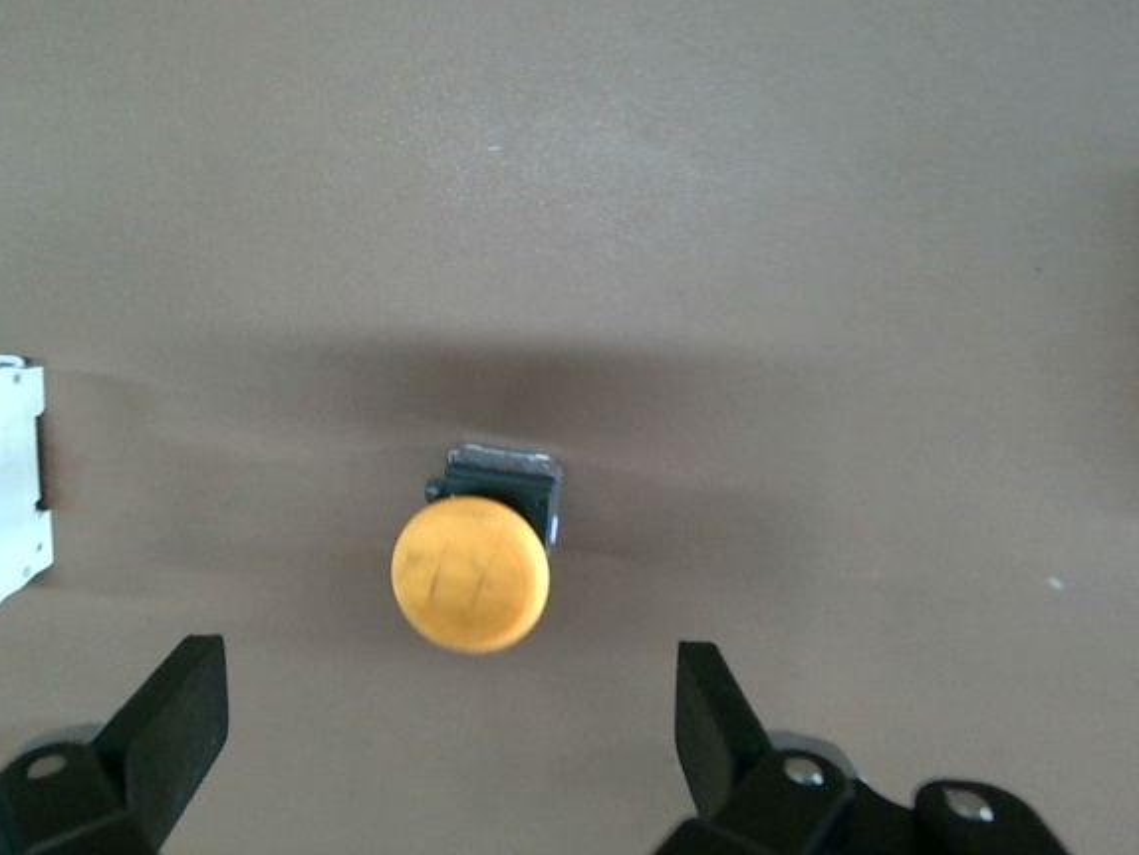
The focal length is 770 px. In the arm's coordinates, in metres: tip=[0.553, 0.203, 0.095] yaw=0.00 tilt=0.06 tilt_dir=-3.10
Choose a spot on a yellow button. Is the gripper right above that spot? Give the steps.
Yellow button: at (471, 576)
Going straight down, the gripper lands at: (470, 614)
Error right in the image ~ 0.000 m
Error up in the image ~ 0.010 m
Image right, in the arm's axes = (cos(yaw), sin(yaw)) = (cos(0.00), sin(0.00)) = (1.000, 0.000)
Image up, in the arm's axes = (-sin(yaw), cos(yaw)) = (0.000, 1.000)
Move = error right * image right + error up * image up = 0.000 * (1.000, 0.000) + 0.010 * (0.000, 1.000) = (0.000, 0.010) m
Target = tip + move = (0.553, 0.203) + (0.000, 0.010) = (0.553, 0.213) m
Length of the move = sqrt(0.000**2 + 0.010**2) = 0.010 m
Lined up (within 0.02 m)? 0.010 < 0.02, so yes
